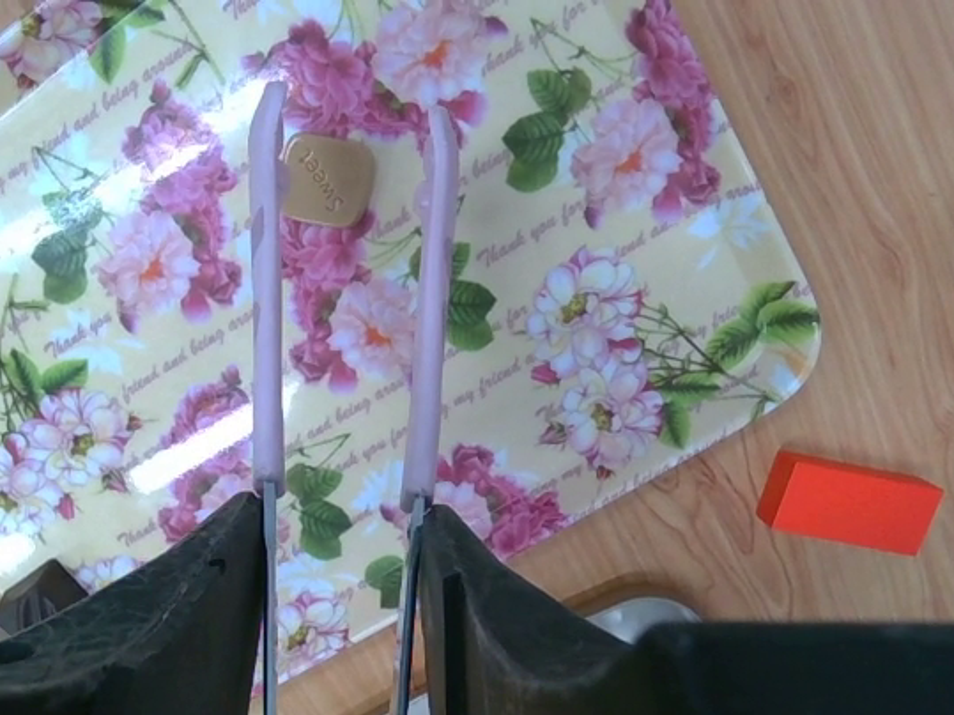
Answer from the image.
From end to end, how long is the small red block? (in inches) ~2.1 in
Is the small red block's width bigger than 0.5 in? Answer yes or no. yes
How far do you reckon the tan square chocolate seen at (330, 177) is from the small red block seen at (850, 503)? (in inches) ~7.7 in
